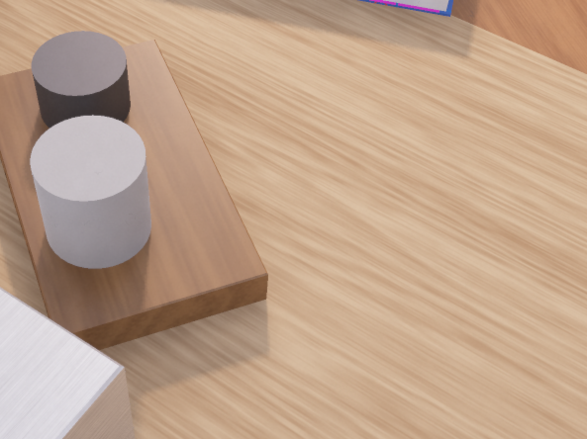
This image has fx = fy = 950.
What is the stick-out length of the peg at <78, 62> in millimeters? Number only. 19
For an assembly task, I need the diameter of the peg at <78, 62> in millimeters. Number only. 30
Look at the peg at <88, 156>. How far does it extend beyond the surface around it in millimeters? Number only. 31
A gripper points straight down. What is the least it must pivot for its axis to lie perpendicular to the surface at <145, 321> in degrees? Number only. 90
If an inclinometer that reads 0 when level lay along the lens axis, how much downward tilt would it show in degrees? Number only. 51
